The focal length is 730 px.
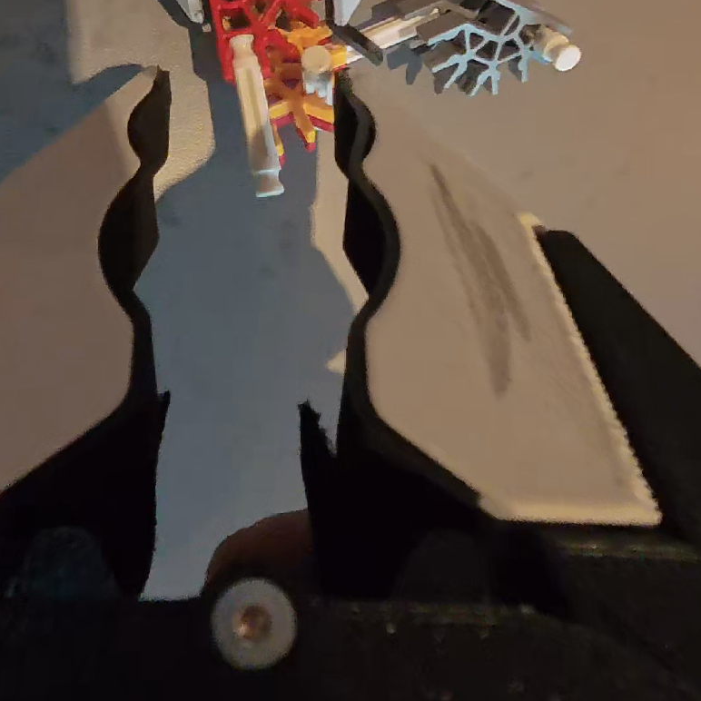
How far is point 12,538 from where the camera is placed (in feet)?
0.218

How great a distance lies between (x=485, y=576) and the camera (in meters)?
0.066

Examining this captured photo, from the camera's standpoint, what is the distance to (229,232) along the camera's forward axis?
0.169m

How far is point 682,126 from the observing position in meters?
0.203

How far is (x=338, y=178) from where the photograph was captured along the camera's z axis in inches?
6.87

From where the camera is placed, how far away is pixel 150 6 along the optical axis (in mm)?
149

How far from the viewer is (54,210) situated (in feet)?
0.297
